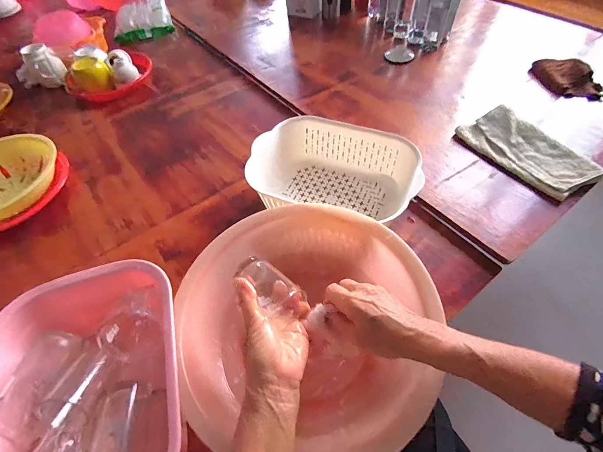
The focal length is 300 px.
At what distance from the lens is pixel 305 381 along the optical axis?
0.419 metres

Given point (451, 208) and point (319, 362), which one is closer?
point (319, 362)

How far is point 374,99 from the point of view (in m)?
0.763

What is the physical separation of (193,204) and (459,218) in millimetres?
515

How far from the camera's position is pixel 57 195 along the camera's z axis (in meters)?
0.671

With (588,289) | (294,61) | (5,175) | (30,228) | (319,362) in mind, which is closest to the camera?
(319,362)

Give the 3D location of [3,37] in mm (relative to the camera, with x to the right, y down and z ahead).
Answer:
(-1358, -859, 1378)

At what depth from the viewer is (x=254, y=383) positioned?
0.283 m

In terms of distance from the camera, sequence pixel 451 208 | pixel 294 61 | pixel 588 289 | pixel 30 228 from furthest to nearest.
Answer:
pixel 588 289
pixel 294 61
pixel 30 228
pixel 451 208

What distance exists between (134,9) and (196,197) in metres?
0.975

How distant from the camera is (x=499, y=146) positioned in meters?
0.622

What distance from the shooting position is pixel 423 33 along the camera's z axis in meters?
0.876

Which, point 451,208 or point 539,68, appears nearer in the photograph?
point 451,208

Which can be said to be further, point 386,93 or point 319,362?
point 386,93

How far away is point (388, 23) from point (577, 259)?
1.173m

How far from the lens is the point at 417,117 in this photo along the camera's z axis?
70.7 centimetres

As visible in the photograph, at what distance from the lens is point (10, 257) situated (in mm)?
592

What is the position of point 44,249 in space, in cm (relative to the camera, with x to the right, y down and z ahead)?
(-50.7, 4.6, 59.6)

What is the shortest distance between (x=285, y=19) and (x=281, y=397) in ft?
4.196

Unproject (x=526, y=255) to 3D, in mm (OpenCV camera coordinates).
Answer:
(881, 116, 1187)

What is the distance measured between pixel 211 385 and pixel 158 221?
14.48 inches

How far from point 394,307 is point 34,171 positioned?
85.1cm

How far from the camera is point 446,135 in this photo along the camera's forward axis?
0.678 metres
